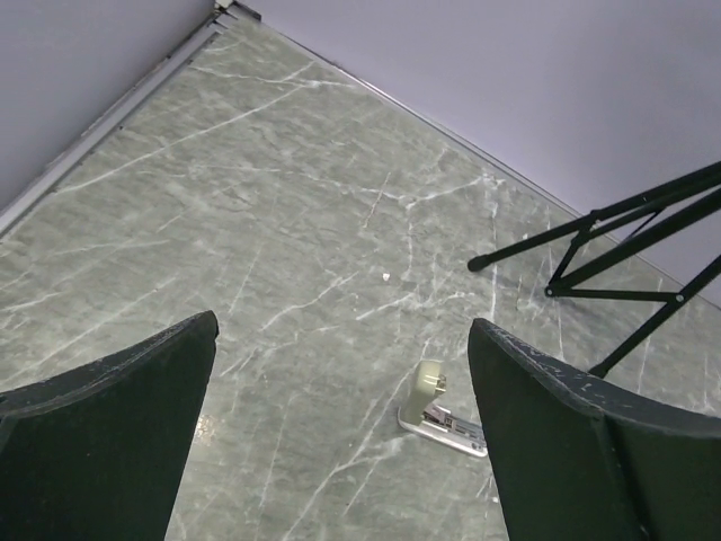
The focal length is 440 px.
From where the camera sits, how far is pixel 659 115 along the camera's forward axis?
566 mm

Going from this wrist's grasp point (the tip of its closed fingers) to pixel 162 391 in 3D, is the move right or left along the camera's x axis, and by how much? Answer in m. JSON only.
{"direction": "left", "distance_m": 0.043}

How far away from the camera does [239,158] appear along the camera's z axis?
1.644 ft

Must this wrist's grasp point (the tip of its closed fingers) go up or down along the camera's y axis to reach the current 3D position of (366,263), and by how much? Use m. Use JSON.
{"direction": "up", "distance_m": 0.029}

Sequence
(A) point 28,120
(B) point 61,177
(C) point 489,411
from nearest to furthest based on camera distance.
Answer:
(C) point 489,411 < (A) point 28,120 < (B) point 61,177

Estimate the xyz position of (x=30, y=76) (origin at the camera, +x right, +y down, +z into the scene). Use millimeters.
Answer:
(-270, -163, 360)

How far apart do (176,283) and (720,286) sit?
833 millimetres

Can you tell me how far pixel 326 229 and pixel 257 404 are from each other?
0.21 meters

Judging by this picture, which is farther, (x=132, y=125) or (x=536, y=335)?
(x=536, y=335)

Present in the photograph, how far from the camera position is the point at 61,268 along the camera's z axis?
14.83 inches

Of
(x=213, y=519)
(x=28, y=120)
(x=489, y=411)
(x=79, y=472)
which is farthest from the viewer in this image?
(x=28, y=120)

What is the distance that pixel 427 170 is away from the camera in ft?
2.03

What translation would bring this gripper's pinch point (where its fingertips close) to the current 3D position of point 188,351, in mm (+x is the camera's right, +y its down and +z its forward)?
(-43, 5, -24)

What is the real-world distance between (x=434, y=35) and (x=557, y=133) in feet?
0.74

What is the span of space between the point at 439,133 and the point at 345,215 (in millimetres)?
245

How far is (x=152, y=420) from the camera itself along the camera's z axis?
104 mm

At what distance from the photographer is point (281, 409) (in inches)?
15.69

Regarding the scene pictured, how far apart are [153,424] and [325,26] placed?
0.64 m

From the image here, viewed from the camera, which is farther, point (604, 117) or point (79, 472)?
point (604, 117)

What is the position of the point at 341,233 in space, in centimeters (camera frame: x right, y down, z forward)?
(-2.0, -4.6, 51.1)

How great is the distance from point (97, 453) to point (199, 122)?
0.49 meters

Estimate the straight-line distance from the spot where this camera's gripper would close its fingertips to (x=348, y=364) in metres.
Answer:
0.30

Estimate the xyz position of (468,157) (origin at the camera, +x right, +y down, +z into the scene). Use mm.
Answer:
(165, -176, 667)

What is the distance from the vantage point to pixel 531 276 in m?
0.61

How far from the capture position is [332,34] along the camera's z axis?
24.37 inches

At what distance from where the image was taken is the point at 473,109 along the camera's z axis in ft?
2.11

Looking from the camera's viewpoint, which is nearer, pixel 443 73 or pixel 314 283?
pixel 314 283
